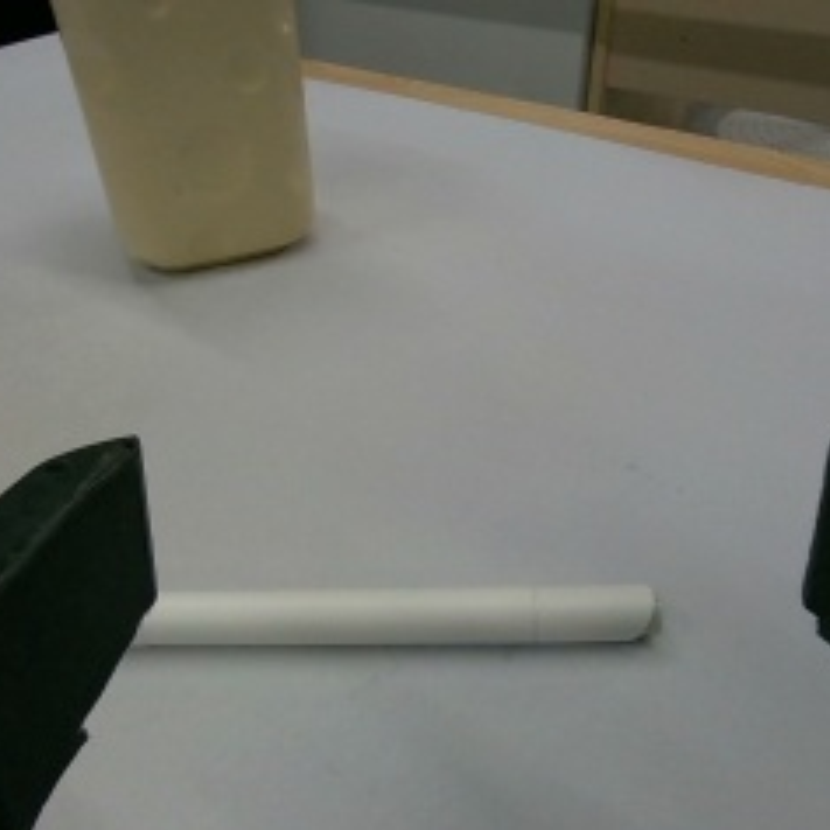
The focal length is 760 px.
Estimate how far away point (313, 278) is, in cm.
31.1
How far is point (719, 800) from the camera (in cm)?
14.8
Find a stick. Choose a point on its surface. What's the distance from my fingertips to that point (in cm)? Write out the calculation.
Where the fingertips would meet: at (468, 463), depth ~ 11.2 cm
Stick: at (393, 614), depth ~ 17.6 cm
Forward = object depth - fingertip depth = 17.6 - 11.2 = 6.4 cm
Right of the fingertips ~ -1.2 cm
Down from the fingertips ~ 3.9 cm
Straight-line distance = sqrt(forward**2 + right**2 + down**2) = sqrt(6.4**2 + (-1.2)**2 + 3.9**2) = 7.6 cm
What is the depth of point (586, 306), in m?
0.289
